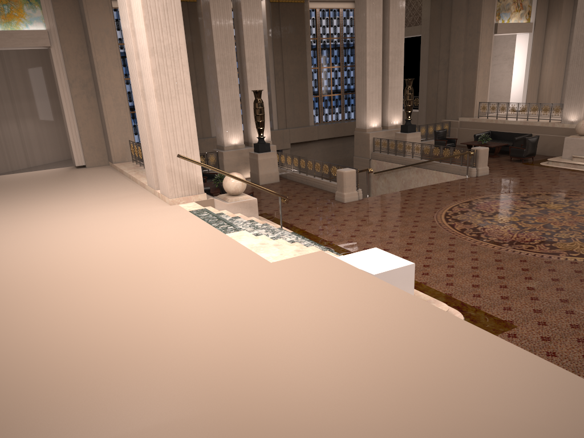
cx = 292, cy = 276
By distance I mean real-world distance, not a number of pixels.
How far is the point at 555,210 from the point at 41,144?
18944mm

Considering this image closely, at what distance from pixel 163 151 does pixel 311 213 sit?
4202 millimetres

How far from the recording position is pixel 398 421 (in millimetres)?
3408

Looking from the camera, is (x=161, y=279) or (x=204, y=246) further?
(x=204, y=246)

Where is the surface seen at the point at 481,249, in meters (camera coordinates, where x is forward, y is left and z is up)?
(9.24, -3.49, 0.50)

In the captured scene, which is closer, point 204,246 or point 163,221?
point 204,246

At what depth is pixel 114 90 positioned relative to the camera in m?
13.8

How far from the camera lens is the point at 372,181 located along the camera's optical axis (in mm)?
19381

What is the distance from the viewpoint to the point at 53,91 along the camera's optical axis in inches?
792

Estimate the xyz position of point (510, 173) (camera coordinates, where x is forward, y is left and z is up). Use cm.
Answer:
(1536, -669, 317)

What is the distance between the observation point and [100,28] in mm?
13205

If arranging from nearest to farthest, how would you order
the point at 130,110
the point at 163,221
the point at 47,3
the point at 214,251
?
the point at 214,251
the point at 163,221
the point at 47,3
the point at 130,110

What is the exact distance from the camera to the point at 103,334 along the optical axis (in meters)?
4.85

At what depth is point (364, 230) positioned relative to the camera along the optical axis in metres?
10.7

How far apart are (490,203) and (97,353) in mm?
10464

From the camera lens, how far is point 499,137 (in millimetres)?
19136

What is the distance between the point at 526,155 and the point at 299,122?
1177cm

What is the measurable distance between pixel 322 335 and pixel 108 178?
1020cm

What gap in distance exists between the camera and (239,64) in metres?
16.5

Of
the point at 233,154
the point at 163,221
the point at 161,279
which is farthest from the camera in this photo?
the point at 233,154

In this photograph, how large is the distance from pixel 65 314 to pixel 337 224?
7.01 meters

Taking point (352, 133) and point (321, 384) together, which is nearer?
point (321, 384)

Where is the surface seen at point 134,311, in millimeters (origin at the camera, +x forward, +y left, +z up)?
(5290, 1654, -368)
